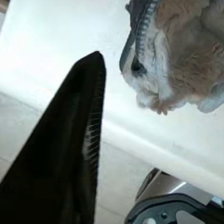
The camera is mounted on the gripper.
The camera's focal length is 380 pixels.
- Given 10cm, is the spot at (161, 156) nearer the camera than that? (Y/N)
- N
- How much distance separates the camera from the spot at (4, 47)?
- The spot at (4, 47) sits about 28.2cm away.
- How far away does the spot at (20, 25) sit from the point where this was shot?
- Looks like 27.5cm.
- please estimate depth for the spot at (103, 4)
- The camera is 25.9cm from the spot at (103, 4).
